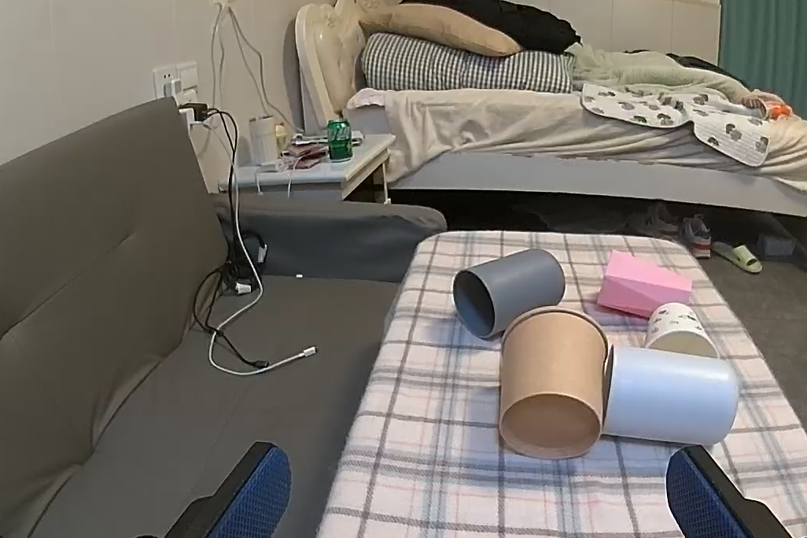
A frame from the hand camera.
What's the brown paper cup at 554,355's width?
Probably around 2.9 in.

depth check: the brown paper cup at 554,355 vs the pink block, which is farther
The more distant is the pink block.

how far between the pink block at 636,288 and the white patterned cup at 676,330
4.7 in or so.

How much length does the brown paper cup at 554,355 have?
Somewhere around 4.6 in.

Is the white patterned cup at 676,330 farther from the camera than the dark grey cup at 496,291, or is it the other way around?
I think the dark grey cup.

